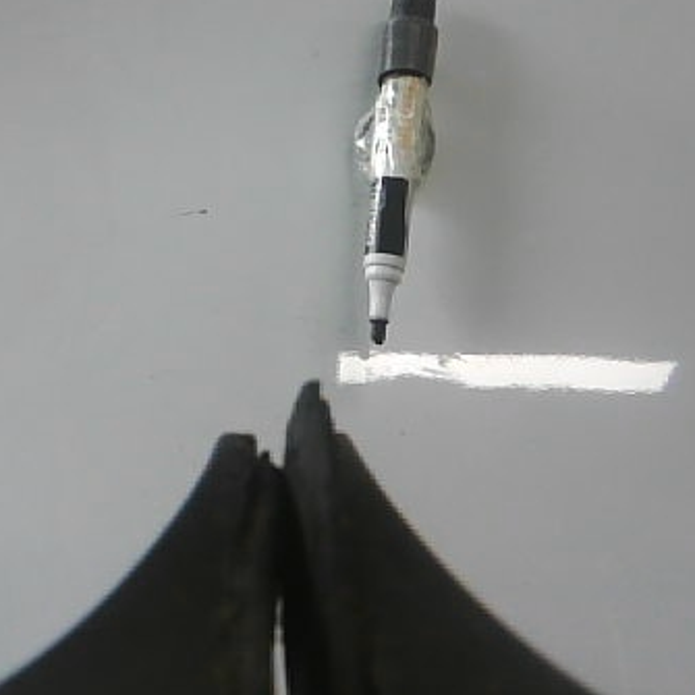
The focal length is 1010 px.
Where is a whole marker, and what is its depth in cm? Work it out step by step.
Position in the image: (395, 156)
Endpoints: (357, 159), (431, 161)
Apparent span = √((431 - 357)² + (161 - 159)²) = 74 px
Actual span ≈ 2.8 cm
Depth = focal length · actual span / apparent span = 1010 · 2.8 / 74 = 38.2 cm
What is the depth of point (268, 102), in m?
0.387
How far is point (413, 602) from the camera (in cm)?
8.2
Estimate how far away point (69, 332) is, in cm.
36.9
